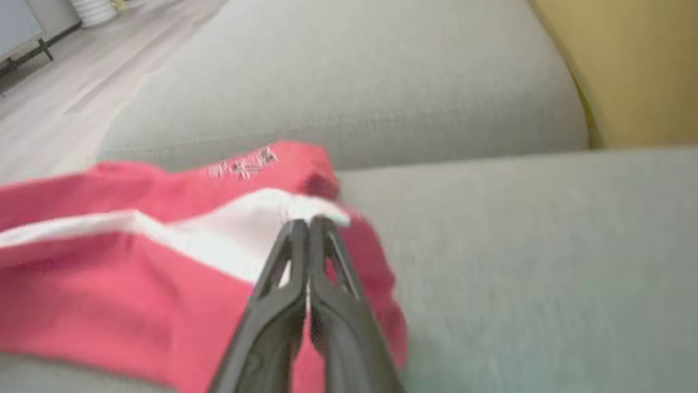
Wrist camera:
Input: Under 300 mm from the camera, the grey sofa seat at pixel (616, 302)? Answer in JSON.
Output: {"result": true}
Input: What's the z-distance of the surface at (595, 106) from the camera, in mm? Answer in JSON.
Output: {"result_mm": 434}
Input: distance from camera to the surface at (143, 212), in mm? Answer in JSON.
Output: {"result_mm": 210}
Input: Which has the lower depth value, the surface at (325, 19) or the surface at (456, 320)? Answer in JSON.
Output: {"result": "surface at (456, 320)"}
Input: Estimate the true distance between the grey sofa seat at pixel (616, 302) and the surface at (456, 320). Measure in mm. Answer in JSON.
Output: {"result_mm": 60}
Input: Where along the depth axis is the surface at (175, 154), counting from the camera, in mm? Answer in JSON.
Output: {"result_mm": 459}
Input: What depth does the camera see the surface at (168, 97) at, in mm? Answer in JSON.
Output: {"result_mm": 508}
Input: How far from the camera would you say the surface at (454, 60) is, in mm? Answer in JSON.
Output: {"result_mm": 434}
